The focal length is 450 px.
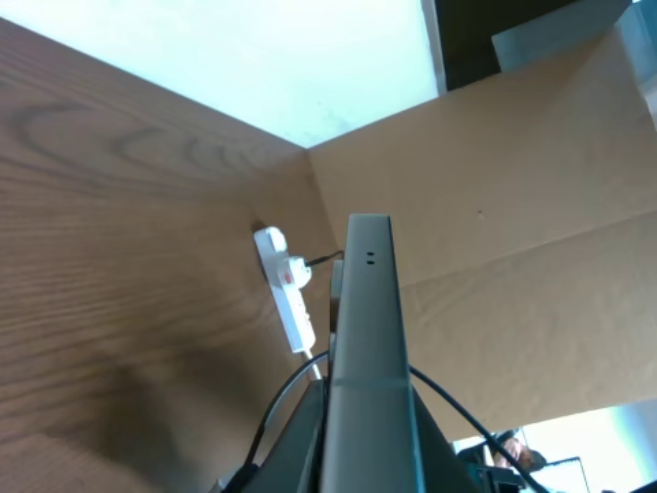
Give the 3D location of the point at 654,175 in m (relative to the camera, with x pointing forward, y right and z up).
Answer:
(0.892, 0.710, 0.154)

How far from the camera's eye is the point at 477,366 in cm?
102.2

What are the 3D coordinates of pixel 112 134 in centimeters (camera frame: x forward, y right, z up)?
(50.0, -22.9, 11.9)

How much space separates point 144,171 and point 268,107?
308 millimetres

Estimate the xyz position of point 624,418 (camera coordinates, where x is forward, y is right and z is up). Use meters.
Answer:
(3.236, 2.322, -1.352)

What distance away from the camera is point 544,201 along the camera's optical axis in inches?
37.94

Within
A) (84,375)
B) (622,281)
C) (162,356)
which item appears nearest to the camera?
(84,375)

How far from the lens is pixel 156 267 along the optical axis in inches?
19.61

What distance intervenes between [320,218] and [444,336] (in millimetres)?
410

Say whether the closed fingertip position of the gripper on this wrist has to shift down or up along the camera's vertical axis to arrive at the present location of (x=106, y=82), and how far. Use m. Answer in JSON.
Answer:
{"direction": "up", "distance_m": 0.215}

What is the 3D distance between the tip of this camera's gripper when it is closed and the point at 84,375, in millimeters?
356

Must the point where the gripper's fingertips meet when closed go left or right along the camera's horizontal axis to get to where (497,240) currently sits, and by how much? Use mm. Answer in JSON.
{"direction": "right", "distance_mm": 384}

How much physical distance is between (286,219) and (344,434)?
0.821 metres

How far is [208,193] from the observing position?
64.6cm

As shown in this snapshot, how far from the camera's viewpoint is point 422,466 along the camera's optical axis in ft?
0.239

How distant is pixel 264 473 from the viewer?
6.2 cm

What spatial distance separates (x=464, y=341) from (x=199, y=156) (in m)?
0.723

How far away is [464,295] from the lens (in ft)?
3.371

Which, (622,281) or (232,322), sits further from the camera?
(622,281)

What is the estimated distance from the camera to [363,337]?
0.092m

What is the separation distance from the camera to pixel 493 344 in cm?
101.2

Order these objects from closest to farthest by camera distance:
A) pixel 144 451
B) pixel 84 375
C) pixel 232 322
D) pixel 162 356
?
pixel 84 375 → pixel 144 451 → pixel 162 356 → pixel 232 322

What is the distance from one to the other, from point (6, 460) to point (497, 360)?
935 mm

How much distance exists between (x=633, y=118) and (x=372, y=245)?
1050mm

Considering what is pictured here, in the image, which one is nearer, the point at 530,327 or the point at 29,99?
the point at 29,99

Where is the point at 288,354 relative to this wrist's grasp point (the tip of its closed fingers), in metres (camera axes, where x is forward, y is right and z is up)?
(0.618, -0.071, -0.136)

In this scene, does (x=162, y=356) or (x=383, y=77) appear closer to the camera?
(x=162, y=356)
